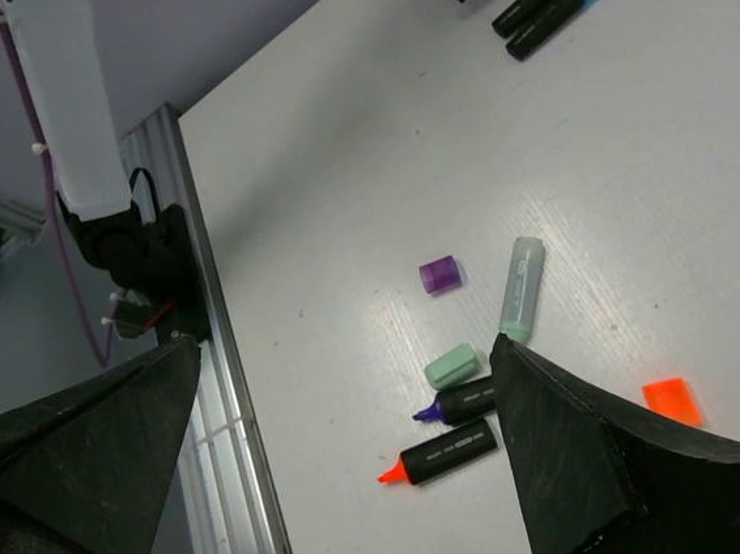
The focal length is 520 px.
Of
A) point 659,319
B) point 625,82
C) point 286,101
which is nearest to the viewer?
point 659,319

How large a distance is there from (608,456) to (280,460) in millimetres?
431

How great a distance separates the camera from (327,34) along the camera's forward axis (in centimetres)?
64.0

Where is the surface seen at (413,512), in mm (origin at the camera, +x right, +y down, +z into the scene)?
(34, 185, 398)

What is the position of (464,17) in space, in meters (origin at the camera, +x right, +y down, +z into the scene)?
(0.100, -0.274, 0.546)

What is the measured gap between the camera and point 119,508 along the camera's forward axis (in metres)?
0.101

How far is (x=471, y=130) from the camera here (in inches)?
19.48

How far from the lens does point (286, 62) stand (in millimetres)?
659

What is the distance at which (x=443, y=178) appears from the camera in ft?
1.609

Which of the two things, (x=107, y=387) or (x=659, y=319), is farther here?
(x=659, y=319)

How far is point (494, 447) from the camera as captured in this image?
0.381 m

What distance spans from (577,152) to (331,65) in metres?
0.320

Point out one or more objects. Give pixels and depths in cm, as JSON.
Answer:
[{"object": "purple-tipped pen", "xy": [462, 401], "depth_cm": 39.5}, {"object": "purple cap", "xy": [439, 276], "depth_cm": 44.4}, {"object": "orange-tipped pen", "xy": [447, 455], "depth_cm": 38.8}, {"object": "orange cap", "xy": [671, 399], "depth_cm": 33.8}, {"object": "pale green cap", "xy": [453, 366], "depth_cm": 40.8}]

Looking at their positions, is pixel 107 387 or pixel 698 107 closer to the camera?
pixel 107 387

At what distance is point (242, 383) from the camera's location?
1.719ft

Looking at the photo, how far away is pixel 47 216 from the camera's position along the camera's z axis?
31.86 inches

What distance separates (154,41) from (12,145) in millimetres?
257

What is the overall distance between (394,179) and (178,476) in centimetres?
37.3
